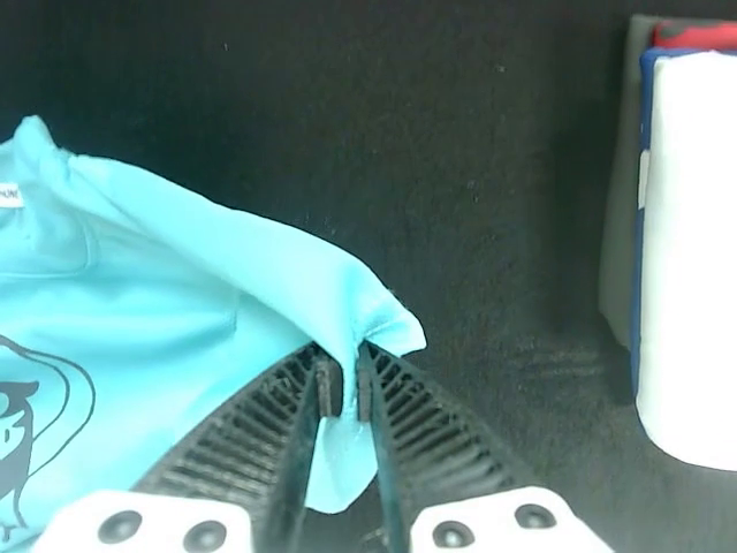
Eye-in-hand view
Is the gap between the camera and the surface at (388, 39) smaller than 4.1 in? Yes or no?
no
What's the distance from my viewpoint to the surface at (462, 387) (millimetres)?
249 mm
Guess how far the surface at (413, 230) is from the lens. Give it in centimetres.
24.6 cm
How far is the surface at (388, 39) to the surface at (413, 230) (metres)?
0.089 m
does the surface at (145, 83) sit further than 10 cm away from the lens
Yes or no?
yes
